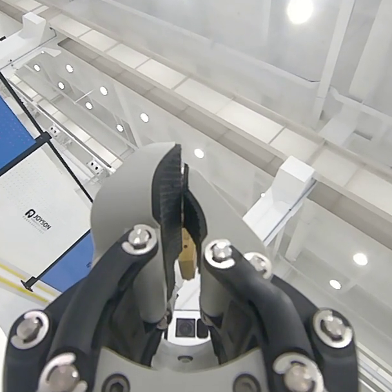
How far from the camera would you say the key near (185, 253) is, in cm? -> approximately 14.1 cm
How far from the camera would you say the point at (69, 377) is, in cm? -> approximately 7.0 cm
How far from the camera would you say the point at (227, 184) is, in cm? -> approximately 614.5 cm
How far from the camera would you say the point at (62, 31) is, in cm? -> approximately 630.2 cm
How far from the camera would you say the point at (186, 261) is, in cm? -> approximately 14.3 cm
